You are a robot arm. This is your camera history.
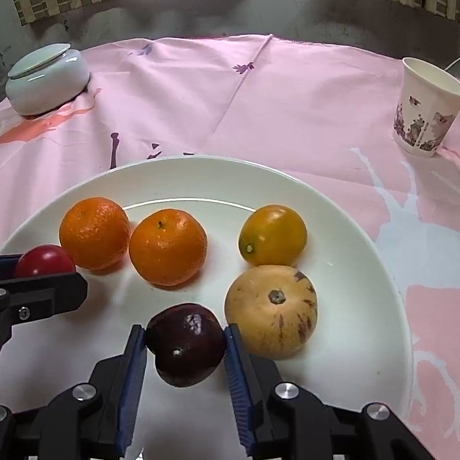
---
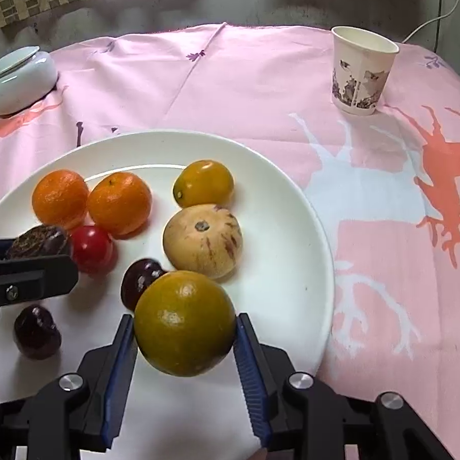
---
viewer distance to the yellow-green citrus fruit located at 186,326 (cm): 10.3
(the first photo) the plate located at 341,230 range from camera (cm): 16.2
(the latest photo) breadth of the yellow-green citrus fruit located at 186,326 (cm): 3.7
